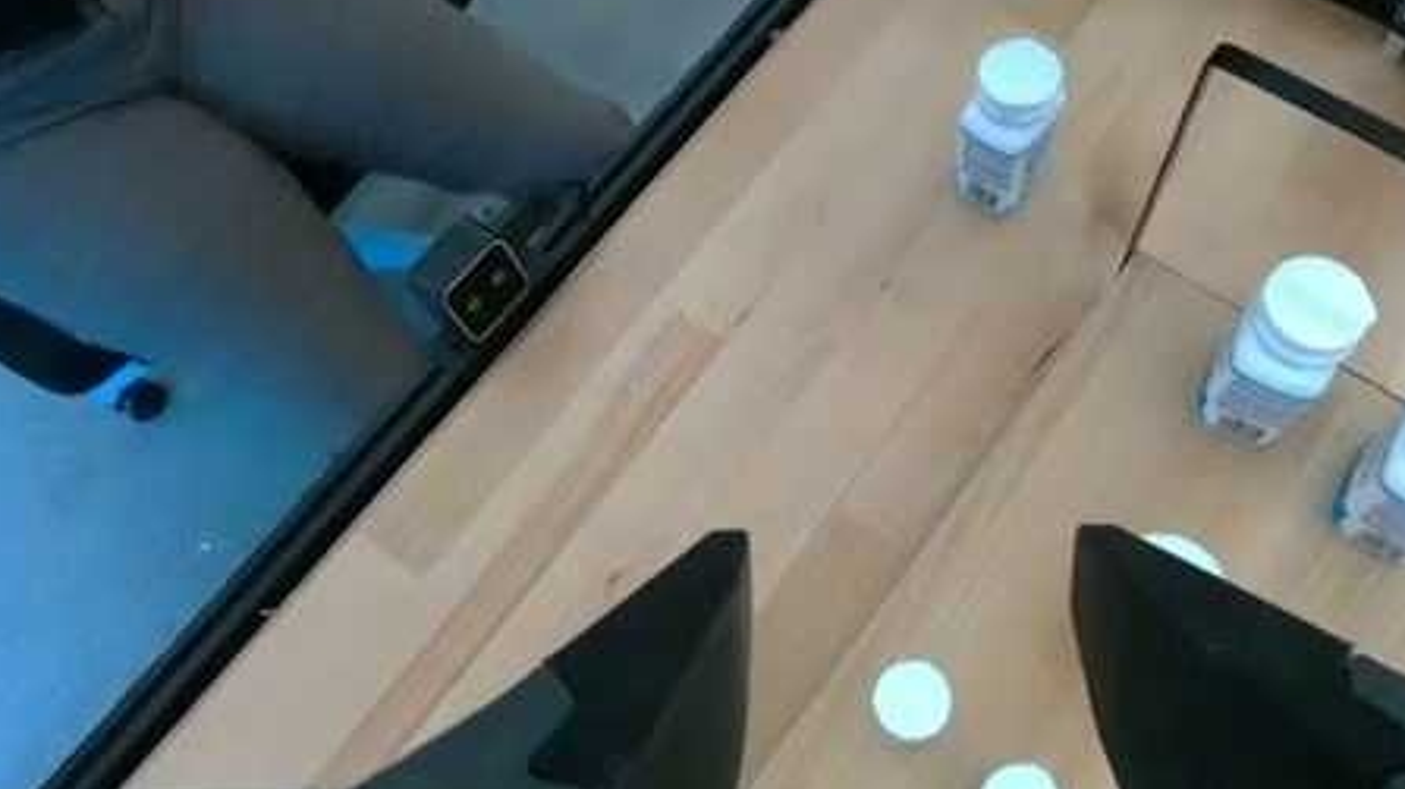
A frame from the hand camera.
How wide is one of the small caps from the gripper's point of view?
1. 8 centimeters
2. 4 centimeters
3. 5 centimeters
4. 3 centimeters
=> 4
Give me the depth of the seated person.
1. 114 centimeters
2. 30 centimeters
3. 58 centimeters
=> 3
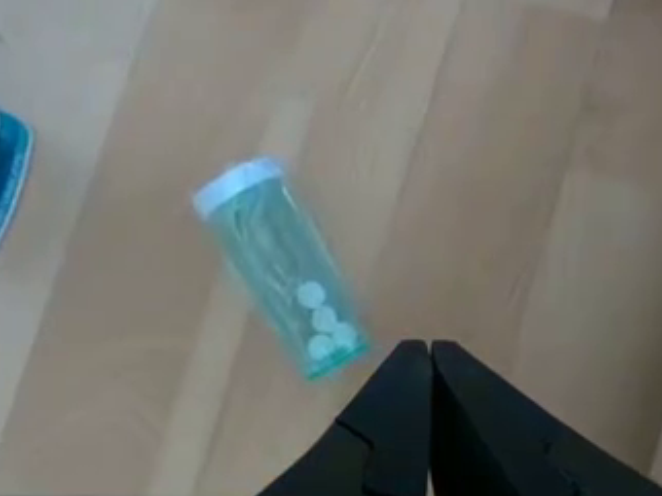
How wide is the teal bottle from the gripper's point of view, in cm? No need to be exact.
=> 3 centimeters
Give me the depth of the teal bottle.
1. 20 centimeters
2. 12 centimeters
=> 1
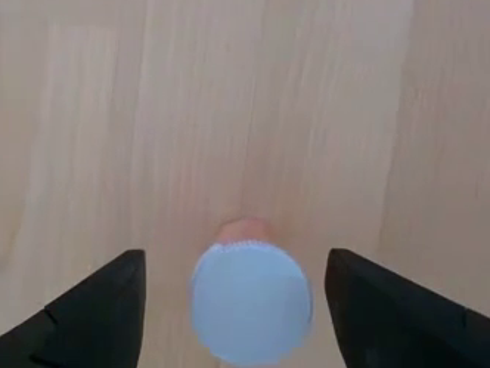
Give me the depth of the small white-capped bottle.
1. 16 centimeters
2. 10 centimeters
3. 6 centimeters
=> 2
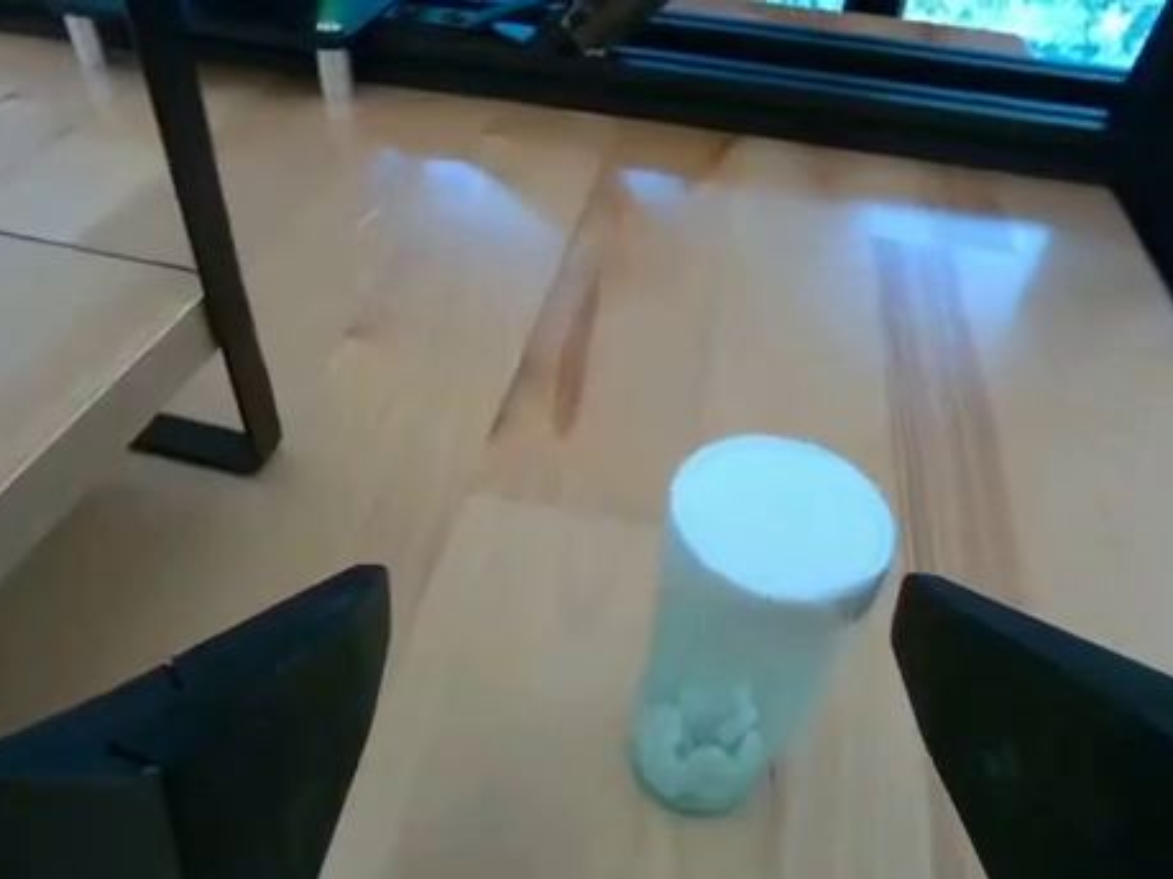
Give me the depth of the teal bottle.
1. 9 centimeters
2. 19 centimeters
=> 1
